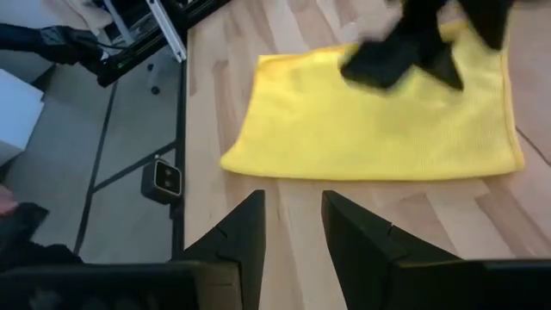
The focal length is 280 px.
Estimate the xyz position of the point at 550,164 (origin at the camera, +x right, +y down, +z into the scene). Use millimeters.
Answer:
(215, 8, 216)

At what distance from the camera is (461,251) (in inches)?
8.52

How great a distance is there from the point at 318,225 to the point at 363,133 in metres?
0.11

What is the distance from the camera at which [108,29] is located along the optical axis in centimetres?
182.9

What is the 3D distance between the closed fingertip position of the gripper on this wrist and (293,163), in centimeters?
21.7

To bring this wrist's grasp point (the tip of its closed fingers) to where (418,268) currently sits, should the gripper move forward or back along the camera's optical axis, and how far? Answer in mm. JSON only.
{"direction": "back", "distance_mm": 55}

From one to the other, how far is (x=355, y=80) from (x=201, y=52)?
43.2 centimetres

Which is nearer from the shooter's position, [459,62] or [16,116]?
[459,62]

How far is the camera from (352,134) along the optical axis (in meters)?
0.31

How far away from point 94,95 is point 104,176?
1.36 meters

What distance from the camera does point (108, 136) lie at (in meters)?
2.40

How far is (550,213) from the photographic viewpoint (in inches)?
7.98

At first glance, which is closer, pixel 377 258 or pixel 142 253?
pixel 377 258

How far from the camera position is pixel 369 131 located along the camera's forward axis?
0.979ft

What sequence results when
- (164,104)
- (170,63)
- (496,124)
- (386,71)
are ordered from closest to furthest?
1. (386,71)
2. (496,124)
3. (164,104)
4. (170,63)

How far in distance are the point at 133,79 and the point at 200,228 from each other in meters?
2.79

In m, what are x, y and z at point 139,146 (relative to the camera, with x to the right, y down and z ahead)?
(-0.991, -0.058, 2.073)

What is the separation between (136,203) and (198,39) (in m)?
1.49

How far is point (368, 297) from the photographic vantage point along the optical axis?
0.07m

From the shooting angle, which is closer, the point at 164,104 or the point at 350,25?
the point at 350,25

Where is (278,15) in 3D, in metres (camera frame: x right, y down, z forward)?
(0.008, -0.244, 0.492)

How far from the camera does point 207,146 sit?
0.42m

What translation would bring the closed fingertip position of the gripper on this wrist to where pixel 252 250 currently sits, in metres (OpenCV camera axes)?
(-0.016, 0.005, -0.041)

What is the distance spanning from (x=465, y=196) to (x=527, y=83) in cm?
12.2

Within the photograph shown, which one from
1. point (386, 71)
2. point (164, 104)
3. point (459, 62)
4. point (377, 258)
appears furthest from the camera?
point (164, 104)

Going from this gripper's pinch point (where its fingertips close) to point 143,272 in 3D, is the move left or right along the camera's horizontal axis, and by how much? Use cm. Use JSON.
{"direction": "left", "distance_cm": 2.6}

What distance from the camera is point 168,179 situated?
1.227 ft
